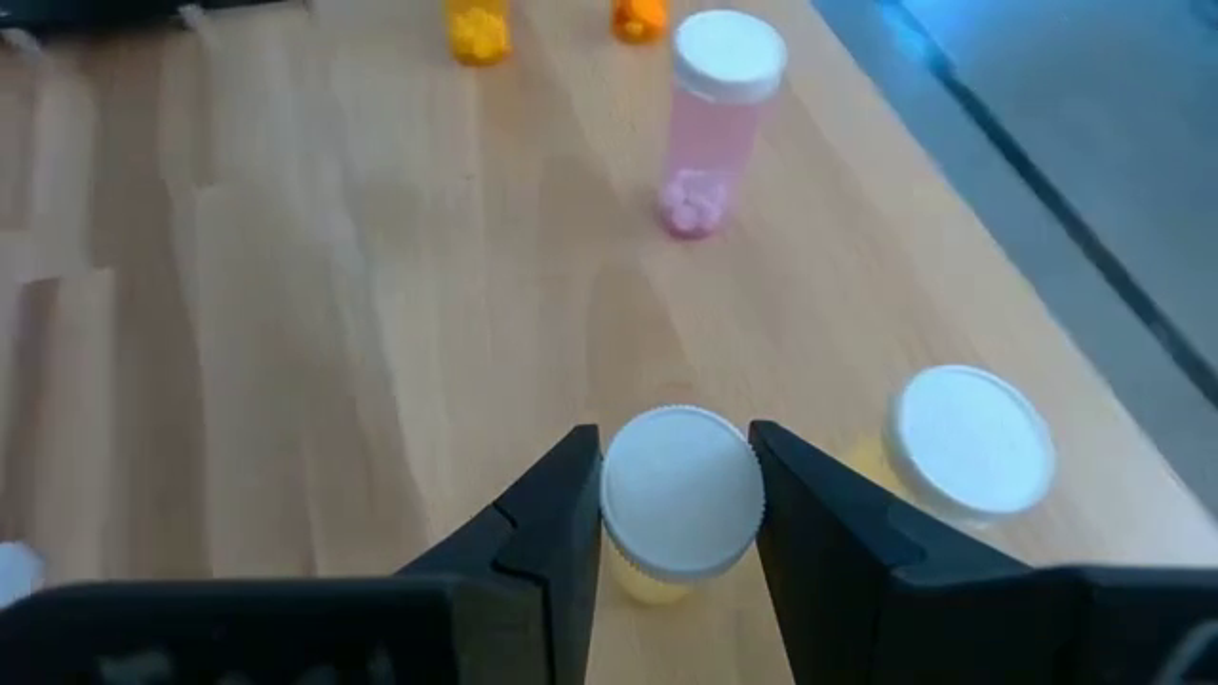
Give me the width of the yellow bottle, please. 2.4 centimetres
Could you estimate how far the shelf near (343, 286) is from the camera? It's 34.7 centimetres away.
